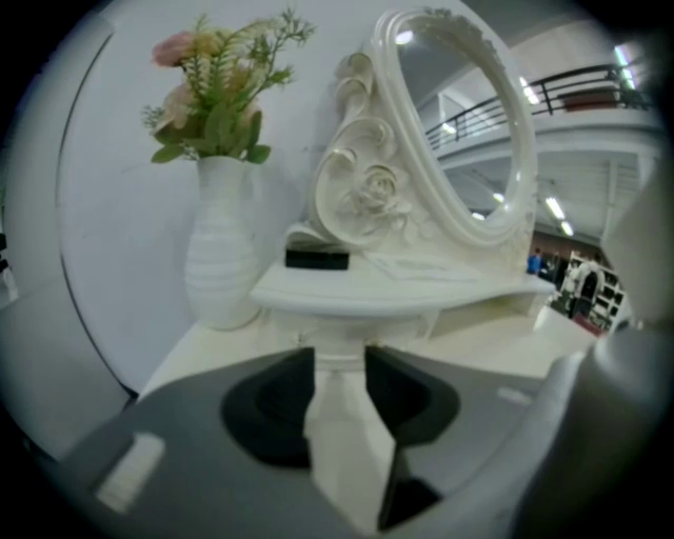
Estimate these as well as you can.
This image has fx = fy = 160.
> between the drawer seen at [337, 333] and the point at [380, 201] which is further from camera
the point at [380, 201]
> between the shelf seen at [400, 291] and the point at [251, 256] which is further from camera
the point at [251, 256]
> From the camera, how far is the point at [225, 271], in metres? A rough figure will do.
0.15 m
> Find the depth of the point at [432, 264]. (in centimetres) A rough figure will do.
22 cm
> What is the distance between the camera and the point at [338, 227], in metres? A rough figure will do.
0.21 m
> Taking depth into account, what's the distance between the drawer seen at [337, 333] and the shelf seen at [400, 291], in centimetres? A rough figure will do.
6 cm
